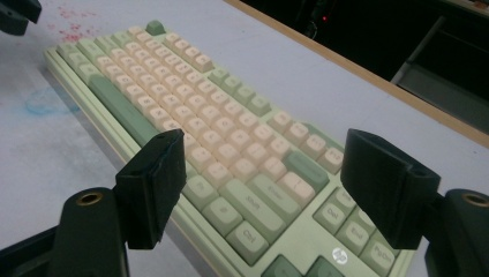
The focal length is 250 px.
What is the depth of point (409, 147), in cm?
31.1
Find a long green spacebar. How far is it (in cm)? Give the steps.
Position in the image: (126, 113)
Endpoints: (113, 116), (128, 101)
Size in pixels = √((128 - 113)² + (116 - 101)²) = 21 px
True size ≈ 1.7 cm
Distance from the camera = focal length · true size / size in pixels = 250 · 1.7 / 21 = 20.2 cm
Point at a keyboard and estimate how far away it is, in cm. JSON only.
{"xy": [270, 219], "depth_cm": 16.5}
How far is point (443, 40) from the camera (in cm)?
127.8
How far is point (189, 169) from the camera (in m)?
0.182
